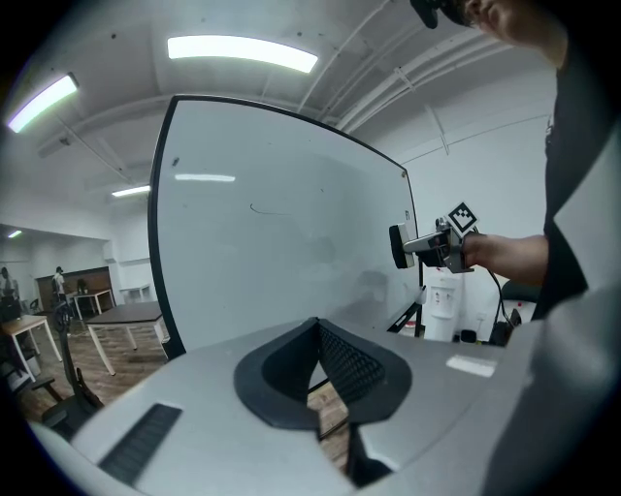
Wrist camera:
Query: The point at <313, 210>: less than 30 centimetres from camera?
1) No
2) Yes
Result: 1) No
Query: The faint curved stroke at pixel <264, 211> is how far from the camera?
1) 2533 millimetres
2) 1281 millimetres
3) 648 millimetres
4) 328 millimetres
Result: 4) 328 millimetres
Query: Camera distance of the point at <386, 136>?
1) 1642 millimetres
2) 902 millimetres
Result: 1) 1642 millimetres
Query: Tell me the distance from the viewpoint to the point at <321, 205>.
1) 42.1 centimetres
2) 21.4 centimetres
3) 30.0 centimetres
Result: 1) 42.1 centimetres
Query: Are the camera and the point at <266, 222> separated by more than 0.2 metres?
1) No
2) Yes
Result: 2) Yes
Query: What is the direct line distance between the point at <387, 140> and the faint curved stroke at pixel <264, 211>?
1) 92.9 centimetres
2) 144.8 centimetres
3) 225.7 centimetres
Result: 3) 225.7 centimetres
